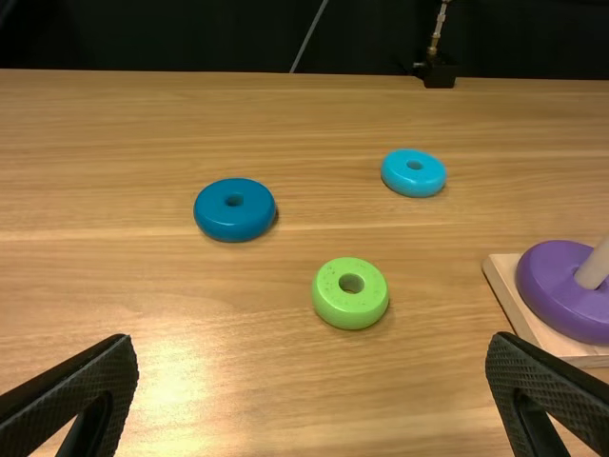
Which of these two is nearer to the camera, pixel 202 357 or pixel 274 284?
pixel 202 357

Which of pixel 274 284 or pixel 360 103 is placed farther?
pixel 360 103

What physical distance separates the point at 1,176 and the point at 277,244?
0.273 m

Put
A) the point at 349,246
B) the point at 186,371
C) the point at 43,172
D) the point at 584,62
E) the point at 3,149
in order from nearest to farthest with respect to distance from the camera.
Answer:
the point at 186,371, the point at 349,246, the point at 43,172, the point at 3,149, the point at 584,62

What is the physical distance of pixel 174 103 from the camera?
0.476m

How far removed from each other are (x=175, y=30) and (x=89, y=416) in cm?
63.7

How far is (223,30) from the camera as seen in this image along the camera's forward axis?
1.926ft

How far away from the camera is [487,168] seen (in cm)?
40.3

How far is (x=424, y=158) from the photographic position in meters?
0.373

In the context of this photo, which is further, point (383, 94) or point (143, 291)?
point (383, 94)

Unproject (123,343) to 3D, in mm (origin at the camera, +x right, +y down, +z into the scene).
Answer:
(-38, 24, 77)

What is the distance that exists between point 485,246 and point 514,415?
26.5 cm

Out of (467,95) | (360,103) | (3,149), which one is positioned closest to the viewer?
(3,149)

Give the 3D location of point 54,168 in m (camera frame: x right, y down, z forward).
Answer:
(-0.246, -0.057, 0.359)

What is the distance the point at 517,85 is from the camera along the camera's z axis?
0.598 meters

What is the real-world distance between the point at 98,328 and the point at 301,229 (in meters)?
0.163

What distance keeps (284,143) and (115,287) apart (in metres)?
0.236

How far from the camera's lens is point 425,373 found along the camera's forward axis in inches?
8.83

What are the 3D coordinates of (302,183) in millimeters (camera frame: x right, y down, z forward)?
(-5, -42, 364)

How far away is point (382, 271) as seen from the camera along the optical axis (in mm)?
284

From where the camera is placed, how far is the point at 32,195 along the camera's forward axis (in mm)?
327

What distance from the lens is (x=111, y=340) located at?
7.7cm

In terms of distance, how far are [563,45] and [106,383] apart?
0.892 m
